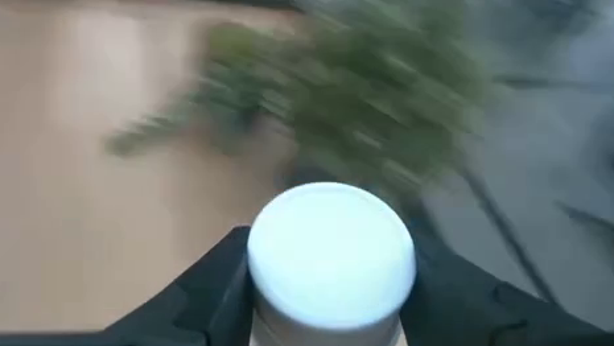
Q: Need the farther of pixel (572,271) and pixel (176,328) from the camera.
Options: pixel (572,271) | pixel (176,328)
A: pixel (572,271)
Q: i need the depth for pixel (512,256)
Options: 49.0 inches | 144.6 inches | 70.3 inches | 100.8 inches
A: 70.3 inches
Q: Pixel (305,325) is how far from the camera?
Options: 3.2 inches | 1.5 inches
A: 3.2 inches
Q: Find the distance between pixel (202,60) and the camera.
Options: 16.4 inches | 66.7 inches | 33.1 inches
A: 16.4 inches
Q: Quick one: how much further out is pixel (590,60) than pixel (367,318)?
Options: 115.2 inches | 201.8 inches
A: 115.2 inches
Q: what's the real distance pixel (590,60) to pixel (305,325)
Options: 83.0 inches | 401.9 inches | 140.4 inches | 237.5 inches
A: 140.4 inches
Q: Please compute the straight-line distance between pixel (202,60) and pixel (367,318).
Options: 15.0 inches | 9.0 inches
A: 15.0 inches
